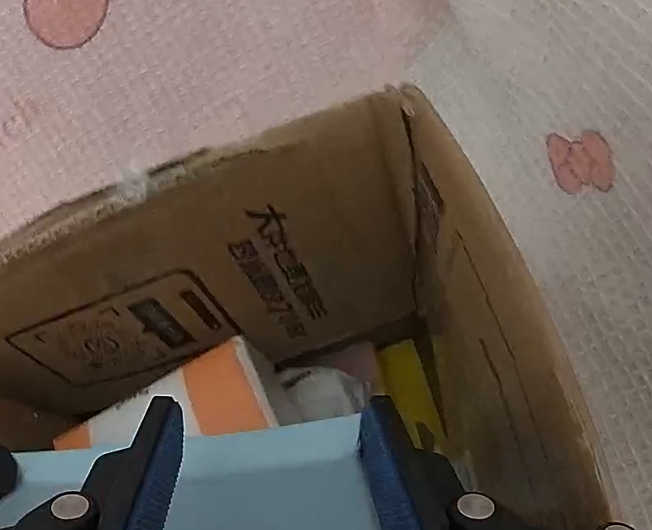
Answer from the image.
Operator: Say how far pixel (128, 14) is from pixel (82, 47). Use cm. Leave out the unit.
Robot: 4.3
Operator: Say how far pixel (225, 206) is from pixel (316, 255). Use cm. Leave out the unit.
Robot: 4.4
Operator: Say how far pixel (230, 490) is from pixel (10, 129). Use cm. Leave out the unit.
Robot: 34.6
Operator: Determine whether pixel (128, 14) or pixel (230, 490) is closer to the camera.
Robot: pixel (230, 490)
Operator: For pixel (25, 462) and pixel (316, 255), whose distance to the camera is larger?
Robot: pixel (316, 255)
